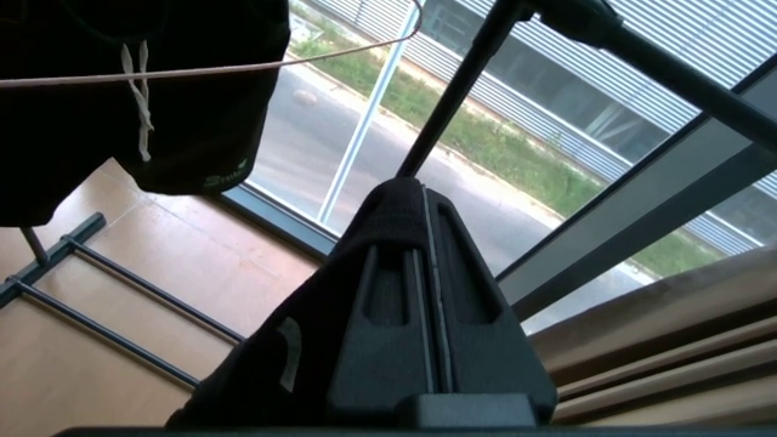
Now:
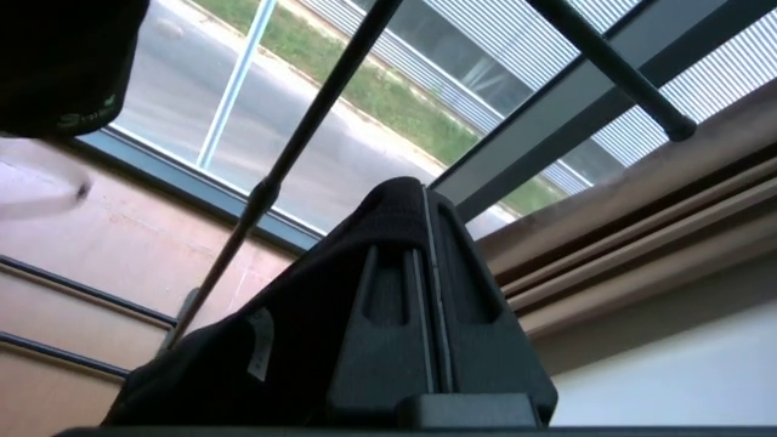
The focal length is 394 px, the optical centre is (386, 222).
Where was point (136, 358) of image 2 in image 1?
hidden
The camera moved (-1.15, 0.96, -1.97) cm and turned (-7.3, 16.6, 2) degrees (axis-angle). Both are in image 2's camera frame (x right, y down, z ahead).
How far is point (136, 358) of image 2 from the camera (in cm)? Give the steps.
Same point in image 1: hidden, so can't triangulate
Depth by eye ≈ 92.0 cm
